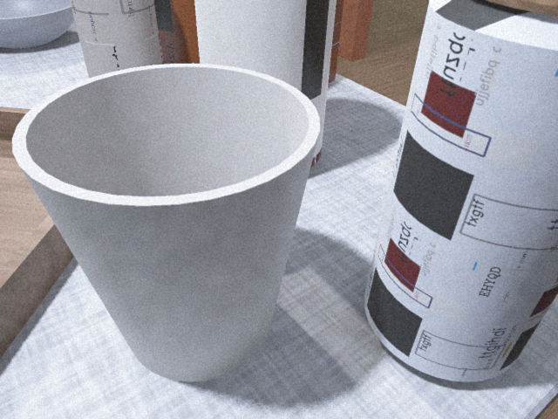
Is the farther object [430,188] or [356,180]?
[356,180]

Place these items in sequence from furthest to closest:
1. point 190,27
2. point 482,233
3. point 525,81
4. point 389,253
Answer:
point 190,27 → point 389,253 → point 482,233 → point 525,81

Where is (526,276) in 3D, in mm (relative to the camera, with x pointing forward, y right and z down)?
(119, 67, 18)

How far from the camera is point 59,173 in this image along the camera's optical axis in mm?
130

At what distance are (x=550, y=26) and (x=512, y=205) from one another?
0.040 metres

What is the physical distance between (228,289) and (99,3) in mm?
227

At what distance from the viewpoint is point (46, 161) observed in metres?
0.123

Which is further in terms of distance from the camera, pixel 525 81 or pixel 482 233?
pixel 482 233

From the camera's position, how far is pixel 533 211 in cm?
10.6

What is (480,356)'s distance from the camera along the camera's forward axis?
142 mm

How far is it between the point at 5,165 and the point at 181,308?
0.193 metres

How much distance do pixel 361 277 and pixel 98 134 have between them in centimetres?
12.2

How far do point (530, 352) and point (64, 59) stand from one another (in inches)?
16.15

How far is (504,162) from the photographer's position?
0.101m

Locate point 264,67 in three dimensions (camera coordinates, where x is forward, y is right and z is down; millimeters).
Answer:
(205, -7, -66)

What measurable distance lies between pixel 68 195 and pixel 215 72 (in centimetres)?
7.7

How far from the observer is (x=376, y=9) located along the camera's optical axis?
150.70 inches

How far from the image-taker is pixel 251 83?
15.0 centimetres

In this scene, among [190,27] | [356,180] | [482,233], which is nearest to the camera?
[482,233]

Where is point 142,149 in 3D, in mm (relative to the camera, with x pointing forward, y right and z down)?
(161, -50, -22)

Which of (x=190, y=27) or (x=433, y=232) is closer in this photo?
(x=433, y=232)

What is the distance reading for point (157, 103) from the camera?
0.156 metres

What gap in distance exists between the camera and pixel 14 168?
0.251 metres
